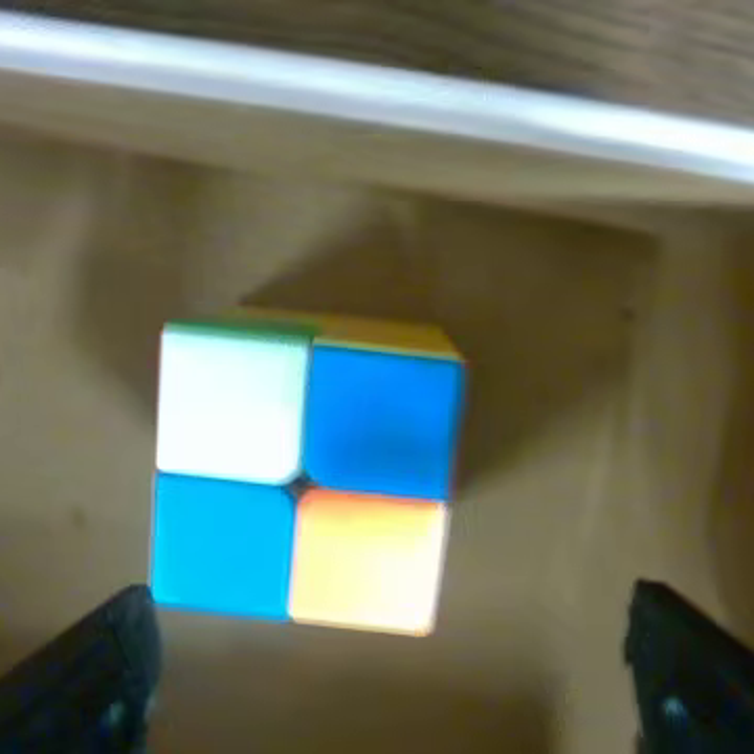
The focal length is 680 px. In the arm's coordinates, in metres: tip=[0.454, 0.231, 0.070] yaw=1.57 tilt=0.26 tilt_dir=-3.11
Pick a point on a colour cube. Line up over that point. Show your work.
Colour cube: pixel (308, 398)
Where the gripper would land: (376, 555)
Offset right in the picture ≈ -0.011 m
Offset up in the picture ≈ 0.028 m
Picture right, in the arm's axes = (cos(yaw), sin(yaw)) = (cos(1.57), sin(1.57)) = (0.001, 1.000)
Picture up, in the arm's axes = (-sin(yaw), cos(yaw)) = (-1.000, 0.001)
Move = offset right × picture right + offset up × picture up = -0.011 × (0.001, 1.000) + 0.028 × (-1.000, 0.001) = (-0.028, -0.011) m
Goal = tip + move = (0.454, 0.231) + (-0.028, -0.011) = (0.426, 0.220) m
Length of the move = √((-0.028)² + (-0.011)²) = 0.030 m
Lined up already (within 0.02 m)? 0.030 ≥ 0.02, so no
